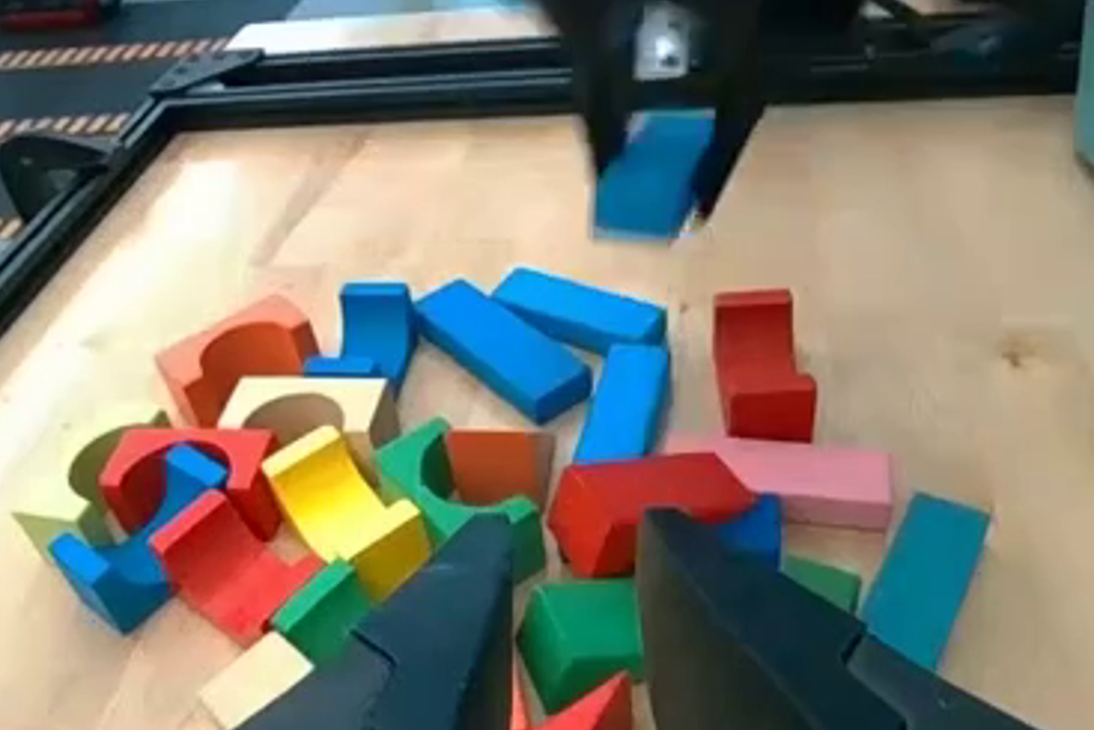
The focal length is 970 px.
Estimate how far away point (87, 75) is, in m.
3.210
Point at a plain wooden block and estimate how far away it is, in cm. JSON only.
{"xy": [269, 665], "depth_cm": 27.9}
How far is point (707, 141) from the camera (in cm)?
27.5
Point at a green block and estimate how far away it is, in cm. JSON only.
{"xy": [579, 636], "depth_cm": 28.2}
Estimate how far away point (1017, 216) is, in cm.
44.3
